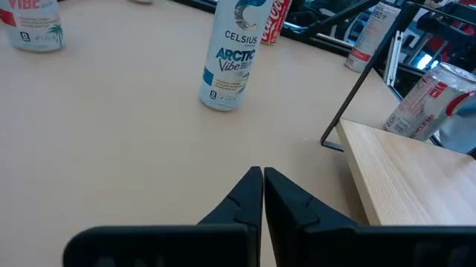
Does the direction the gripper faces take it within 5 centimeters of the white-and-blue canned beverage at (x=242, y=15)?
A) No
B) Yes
A)
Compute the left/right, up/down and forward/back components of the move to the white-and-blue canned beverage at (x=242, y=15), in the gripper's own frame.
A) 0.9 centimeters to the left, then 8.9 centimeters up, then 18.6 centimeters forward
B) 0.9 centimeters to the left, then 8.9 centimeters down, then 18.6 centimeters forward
A)
